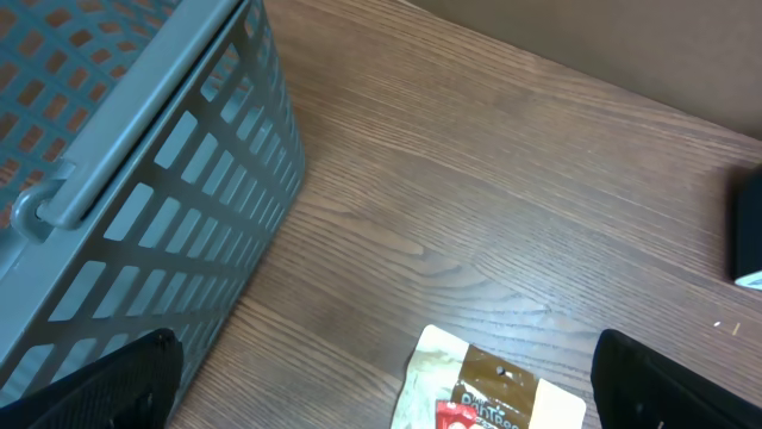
Relative to the hand, does the grey slatted basket located at (142, 155) fall on the left or right?
[A] left
[B] right
A
What's the remaining forward stroke to the grey slatted basket located at (142, 155)?
[A] 3 in
[B] 1 in
A
how much up/down does the arm need to go, in the gripper frame, to face the grey slatted basket located at (142, 155) straight on
[A] 1 in down
[B] 1 in up
B
